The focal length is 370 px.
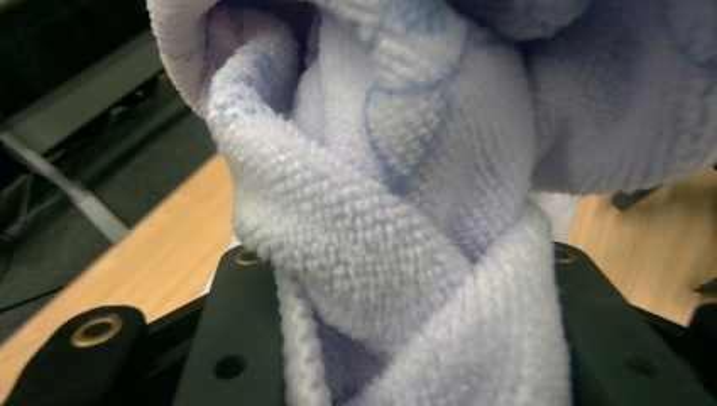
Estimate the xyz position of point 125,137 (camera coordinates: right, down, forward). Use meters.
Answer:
(-1.101, -0.310, 1.725)

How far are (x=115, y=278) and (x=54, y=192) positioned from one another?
1.57 meters

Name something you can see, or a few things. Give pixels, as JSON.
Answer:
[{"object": "towel", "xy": [398, 254]}]

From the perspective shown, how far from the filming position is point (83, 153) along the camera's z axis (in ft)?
5.59

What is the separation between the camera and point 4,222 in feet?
4.80

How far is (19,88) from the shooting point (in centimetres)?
119.4

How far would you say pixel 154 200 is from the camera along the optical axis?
4.690 feet

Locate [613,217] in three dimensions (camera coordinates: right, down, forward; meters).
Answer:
(0.208, 0.011, 0.298)

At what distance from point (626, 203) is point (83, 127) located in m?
1.73

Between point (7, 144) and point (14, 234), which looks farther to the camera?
point (14, 234)

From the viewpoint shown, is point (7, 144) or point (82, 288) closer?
point (82, 288)

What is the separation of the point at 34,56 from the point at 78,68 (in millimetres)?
123

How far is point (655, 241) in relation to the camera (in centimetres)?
27.9

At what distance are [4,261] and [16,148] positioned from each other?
45.6 centimetres

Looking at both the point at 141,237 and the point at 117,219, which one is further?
the point at 117,219

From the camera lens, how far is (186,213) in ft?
1.30

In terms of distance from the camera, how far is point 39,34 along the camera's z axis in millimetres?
1194

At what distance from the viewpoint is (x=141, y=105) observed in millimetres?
1877
